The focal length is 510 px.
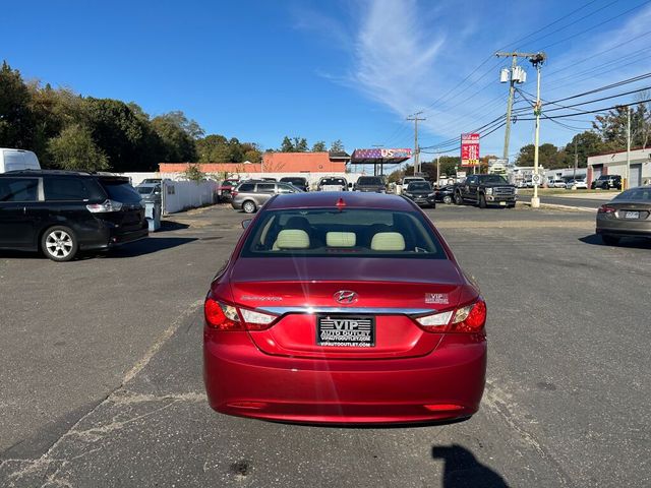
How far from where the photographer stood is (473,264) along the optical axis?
9.97 m

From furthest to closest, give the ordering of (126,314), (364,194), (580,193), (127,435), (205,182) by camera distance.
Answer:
1. (580,193)
2. (205,182)
3. (126,314)
4. (364,194)
5. (127,435)

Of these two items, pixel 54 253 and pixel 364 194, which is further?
pixel 54 253

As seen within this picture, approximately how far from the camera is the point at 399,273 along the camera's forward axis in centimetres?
303

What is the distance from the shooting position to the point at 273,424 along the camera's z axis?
349 cm

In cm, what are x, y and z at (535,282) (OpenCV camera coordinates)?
(343, 62, 831)

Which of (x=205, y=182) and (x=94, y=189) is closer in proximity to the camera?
(x=94, y=189)

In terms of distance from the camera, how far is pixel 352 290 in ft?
9.34

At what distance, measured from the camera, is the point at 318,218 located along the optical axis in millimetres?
4922

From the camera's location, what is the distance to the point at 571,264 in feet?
32.8

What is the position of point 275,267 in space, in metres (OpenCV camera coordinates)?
(-0.31, 0.15, 3.12)

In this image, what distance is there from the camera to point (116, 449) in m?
3.14

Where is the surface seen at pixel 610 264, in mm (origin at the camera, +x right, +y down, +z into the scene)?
(5578, 408, 9953)

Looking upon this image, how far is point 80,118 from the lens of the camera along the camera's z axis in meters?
49.6

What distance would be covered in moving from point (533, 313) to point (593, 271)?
143 inches

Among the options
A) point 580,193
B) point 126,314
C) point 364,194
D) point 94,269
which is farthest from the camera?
point 580,193

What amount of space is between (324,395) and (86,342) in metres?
3.43

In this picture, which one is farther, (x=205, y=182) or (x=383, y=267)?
(x=205, y=182)

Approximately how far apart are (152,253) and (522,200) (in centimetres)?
3290

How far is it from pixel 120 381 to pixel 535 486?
3178mm

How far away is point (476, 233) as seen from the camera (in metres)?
15.9

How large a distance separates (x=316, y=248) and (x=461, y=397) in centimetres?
141

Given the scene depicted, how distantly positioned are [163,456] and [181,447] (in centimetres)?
13
